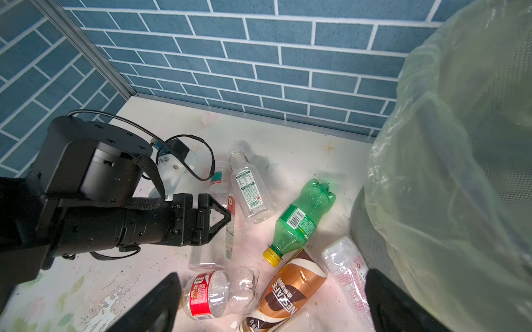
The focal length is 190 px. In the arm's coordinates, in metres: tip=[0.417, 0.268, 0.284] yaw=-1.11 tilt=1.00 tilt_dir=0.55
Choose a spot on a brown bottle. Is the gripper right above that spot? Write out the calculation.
Brown bottle: at (290, 287)
Spot straight below the gripper: (289, 286)
Gap right in the picture: about 0.002 m
Gap up in the picture: about -0.001 m
Picture right, in the arm's axes = (cos(yaw), sin(yaw)) = (cos(-1.11), sin(-1.11)) = (0.445, -0.896)
Picture up, in the arm's axes = (-sin(yaw), cos(yaw)) = (0.896, 0.445)
Move = gap right * picture right + gap up * picture up = 0.002 * (0.445, -0.896) + (-0.001) * (0.896, 0.445) = (0.000, -0.002) m
New position = tip + move = (0.417, 0.268) + (0.000, -0.002) = (0.417, 0.266) m
Length of the move = sqrt(0.000^2 + (-0.002)^2) = 0.002 m
Lined up (within 0.02 m)? 0.002 < 0.02, so yes
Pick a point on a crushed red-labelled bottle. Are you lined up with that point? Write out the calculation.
Crushed red-labelled bottle: at (212, 296)
Spot straight below the gripper: (289, 286)
Gap right in the picture: about -0.114 m
Gap up in the picture: about -0.011 m
Picture right, in the arm's axes = (cos(yaw), sin(yaw)) = (cos(-1.11), sin(-1.11)) = (0.445, -0.896)
Picture up, in the arm's axes = (-sin(yaw), cos(yaw)) = (0.896, 0.445)
Move = gap right * picture right + gap up * picture up = -0.114 * (0.445, -0.896) + (-0.011) * (0.896, 0.445) = (-0.061, 0.097) m
New position = tip + move = (0.417, 0.268) + (-0.061, 0.097) = (0.356, 0.365) m
Length of the move = sqrt((-0.061)^2 + 0.097^2) = 0.115 m
Lined up (within 0.02 m)? 0.115 >= 0.02, so no
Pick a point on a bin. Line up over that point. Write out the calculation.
Bin: at (460, 172)
Spot straight below the gripper: (289, 286)
Gap right in the picture: about 0.094 m
Gap up in the picture: about 0.041 m
Picture right, in the arm's axes = (cos(yaw), sin(yaw)) = (cos(-1.11), sin(-1.11)) = (0.445, -0.896)
Picture up, in the arm's axes = (-sin(yaw), cos(yaw)) = (0.896, 0.445)
Move = gap right * picture right + gap up * picture up = 0.094 * (0.445, -0.896) + 0.041 * (0.896, 0.445) = (0.079, -0.066) m
New position = tip + move = (0.417, 0.268) + (0.079, -0.066) = (0.496, 0.202) m
Length of the move = sqrt(0.079^2 + (-0.066)^2) = 0.103 m
Lined up to begin with (within 0.02 m)? 0.103 >= 0.02, so no
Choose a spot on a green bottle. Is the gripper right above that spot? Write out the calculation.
Green bottle: at (299, 218)
Spot straight below the gripper: (289, 286)
Gap right in the picture: about 0.023 m
Gap up in the picture: about 0.092 m
Picture right, in the arm's axes = (cos(yaw), sin(yaw)) = (cos(-1.11), sin(-1.11)) = (0.445, -0.896)
Picture up, in the arm's axes = (-sin(yaw), cos(yaw)) = (0.896, 0.445)
Move = gap right * picture right + gap up * picture up = 0.023 * (0.445, -0.896) + 0.092 * (0.896, 0.445) = (0.093, 0.020) m
New position = tip + move = (0.417, 0.268) + (0.093, 0.020) = (0.510, 0.288) m
Length of the move = sqrt(0.093^2 + 0.020^2) = 0.095 m
Lined up (within 0.02 m)? 0.095 >= 0.02, so no
